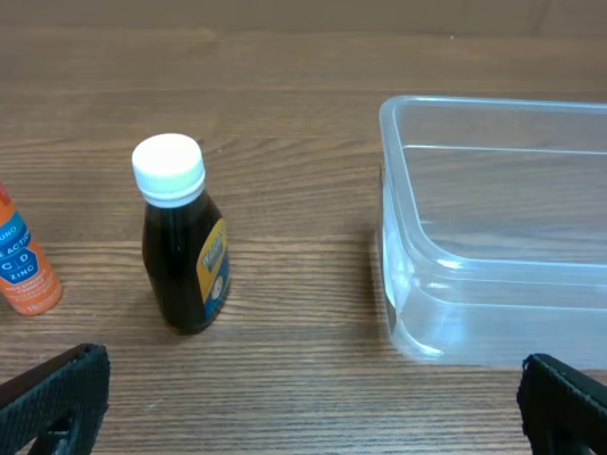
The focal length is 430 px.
The vertical direction in the picture that takes the white cap seen at (166, 155) to the container seen at (557, 234) is down.
If the white cap seen at (166, 155) were picked up and set down at the container seen at (557, 234), it would have traveled across the image to the right.
the depth move for the white cap seen at (166, 155) to reach the container seen at (557, 234), relative to the camera, is farther
